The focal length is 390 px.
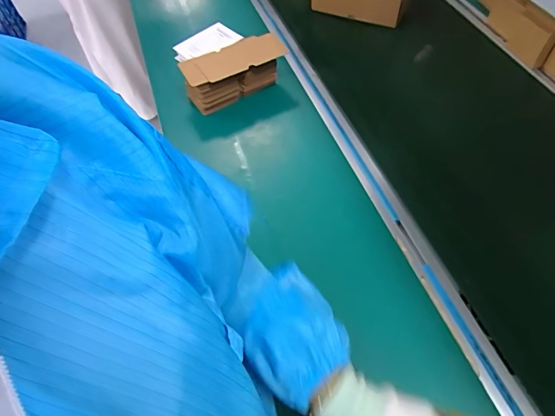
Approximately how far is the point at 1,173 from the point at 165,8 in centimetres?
112.8

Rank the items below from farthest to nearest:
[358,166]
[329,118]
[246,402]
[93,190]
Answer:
1. [329,118]
2. [358,166]
3. [246,402]
4. [93,190]

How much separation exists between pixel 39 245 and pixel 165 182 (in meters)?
0.071

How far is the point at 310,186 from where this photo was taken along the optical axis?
2.261 feet

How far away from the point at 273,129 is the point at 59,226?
25.25 inches

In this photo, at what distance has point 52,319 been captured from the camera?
0.538 feet

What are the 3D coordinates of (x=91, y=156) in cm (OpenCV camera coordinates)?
(-9.4, -2.6, 19.6)

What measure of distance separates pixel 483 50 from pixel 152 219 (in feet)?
3.060

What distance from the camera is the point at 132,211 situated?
0.218 m

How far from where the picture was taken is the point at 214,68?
2.440 ft

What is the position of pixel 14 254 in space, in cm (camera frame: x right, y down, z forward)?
(-10.7, 1.9, 15.8)

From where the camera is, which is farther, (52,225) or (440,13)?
(440,13)

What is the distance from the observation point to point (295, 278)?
0.388 meters

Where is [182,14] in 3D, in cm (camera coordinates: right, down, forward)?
(-26.0, -52.6, 106.1)

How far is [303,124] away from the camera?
0.783m

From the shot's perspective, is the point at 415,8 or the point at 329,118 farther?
the point at 415,8

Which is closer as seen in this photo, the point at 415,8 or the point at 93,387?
the point at 93,387

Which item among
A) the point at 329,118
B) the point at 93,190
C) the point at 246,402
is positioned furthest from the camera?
the point at 329,118

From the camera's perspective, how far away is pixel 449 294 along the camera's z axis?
1.821 ft

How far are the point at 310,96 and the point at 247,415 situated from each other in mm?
694

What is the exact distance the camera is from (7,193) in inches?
6.00

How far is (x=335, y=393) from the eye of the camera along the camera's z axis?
0.313 meters

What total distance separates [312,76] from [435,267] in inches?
19.22
